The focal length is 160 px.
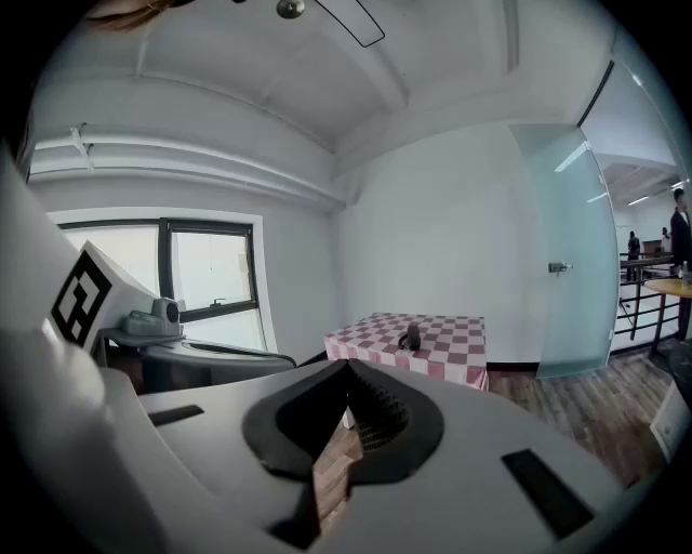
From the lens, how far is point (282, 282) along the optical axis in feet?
5.383

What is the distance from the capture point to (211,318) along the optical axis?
1302 mm

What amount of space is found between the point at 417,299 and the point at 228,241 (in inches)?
81.91

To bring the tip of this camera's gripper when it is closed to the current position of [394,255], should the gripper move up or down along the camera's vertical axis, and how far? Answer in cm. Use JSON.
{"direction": "up", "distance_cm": 28.5}

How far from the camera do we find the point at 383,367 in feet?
0.300

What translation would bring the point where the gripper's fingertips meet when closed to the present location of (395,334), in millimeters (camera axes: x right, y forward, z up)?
(266, 727, -259)

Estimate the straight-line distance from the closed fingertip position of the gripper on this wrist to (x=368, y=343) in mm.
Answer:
734

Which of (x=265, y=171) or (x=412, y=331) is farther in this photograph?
(x=265, y=171)

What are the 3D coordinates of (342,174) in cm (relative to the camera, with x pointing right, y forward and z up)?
(-6.8, 210.7, 145.5)

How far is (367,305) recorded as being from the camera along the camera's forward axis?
6.625 ft

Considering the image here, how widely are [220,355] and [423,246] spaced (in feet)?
5.745

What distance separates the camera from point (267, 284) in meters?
1.507

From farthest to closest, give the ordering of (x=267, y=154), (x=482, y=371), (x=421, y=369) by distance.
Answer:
1. (x=267, y=154)
2. (x=421, y=369)
3. (x=482, y=371)

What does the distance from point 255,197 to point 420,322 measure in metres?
1.807

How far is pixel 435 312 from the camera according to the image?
153.2 cm

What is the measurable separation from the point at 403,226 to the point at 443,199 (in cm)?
49.3

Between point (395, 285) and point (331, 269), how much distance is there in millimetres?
902

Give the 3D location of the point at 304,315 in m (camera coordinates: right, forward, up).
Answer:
(-0.493, 1.828, -0.446)

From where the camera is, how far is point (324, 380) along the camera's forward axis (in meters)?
0.074

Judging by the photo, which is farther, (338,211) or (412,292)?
(338,211)

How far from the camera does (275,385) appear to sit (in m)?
0.061

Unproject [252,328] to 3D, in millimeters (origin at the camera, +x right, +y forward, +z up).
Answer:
(-1064, 1648, -581)

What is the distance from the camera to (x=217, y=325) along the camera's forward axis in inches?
53.03

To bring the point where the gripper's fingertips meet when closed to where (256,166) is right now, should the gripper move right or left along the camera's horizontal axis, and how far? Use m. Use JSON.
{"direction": "left", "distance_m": 0.717}

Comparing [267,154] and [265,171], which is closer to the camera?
[265,171]

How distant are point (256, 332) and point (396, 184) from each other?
230.8 cm

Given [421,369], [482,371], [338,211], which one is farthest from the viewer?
[338,211]
